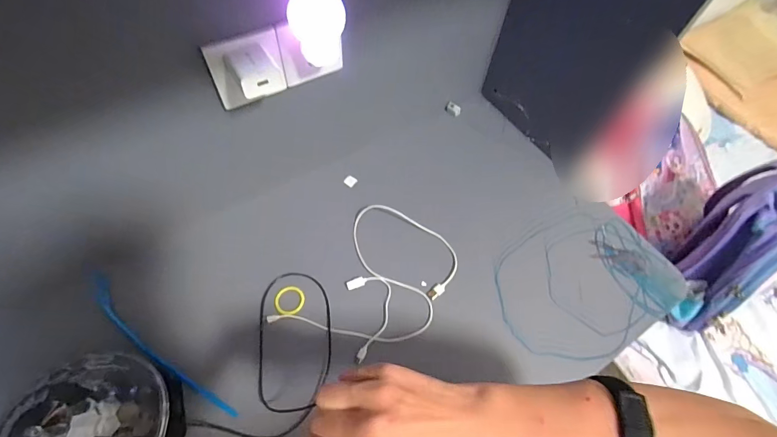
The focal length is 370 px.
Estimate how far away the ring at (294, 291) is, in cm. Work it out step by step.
Edge pixels: (274, 300), (305, 300)
Real size: about 4.8 cm
Size in the image = 305 - 274 = 31 px
Depth = focal length * real size / size in the image = 370 * 4.8 / 31 = 57.3 cm
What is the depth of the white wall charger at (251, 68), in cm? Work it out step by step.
Edge pixels: (241, 46), (269, 95)
Real size: about 6.4 cm
Size in the image = sqrt((269 - 241)^2 + (95 - 46)^2) = 56 px
Depth = focal length * real size / size in the image = 370 * 6.4 / 56 = 42.3 cm
